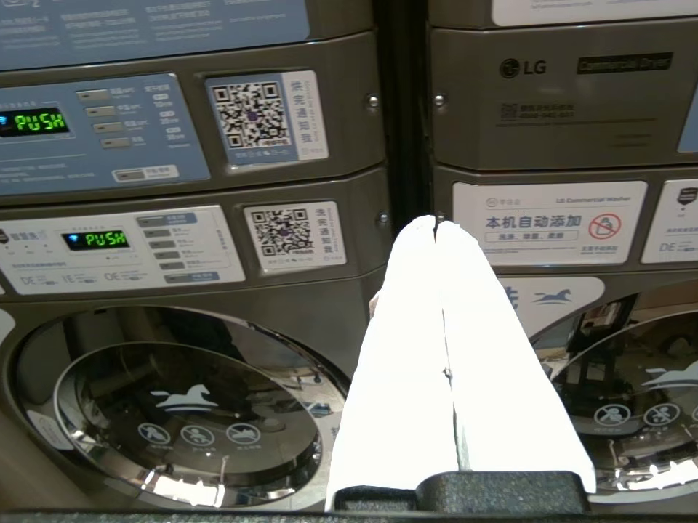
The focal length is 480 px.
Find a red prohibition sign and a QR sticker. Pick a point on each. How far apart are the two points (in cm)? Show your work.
Red prohibition sign: pixel (605, 226), depth ≈ 52.1 cm
QR sticker: pixel (286, 232), depth ≈ 54.5 cm
Difference in the image plane ≈ 35.2 cm
Depth difference = 54.5 − 52.1 = 2.4 cm
Distance = √(difference in the image plane² + depth difference²) = √(35.2² + 2.4²) = 35.3 cm
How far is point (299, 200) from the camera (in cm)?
51.9
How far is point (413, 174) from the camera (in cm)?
55.7
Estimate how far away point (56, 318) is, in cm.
63.8
